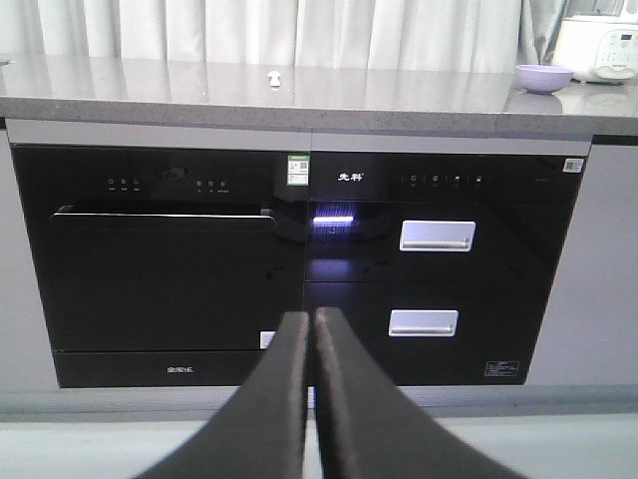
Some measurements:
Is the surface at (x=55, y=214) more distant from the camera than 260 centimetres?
No
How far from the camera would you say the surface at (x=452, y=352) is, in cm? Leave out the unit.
124.8
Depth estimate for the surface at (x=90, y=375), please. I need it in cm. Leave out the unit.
122.4
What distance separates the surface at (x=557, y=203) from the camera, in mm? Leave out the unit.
1092
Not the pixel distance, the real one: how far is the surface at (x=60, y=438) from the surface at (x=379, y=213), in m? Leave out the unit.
0.947
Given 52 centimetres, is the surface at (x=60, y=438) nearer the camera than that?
No
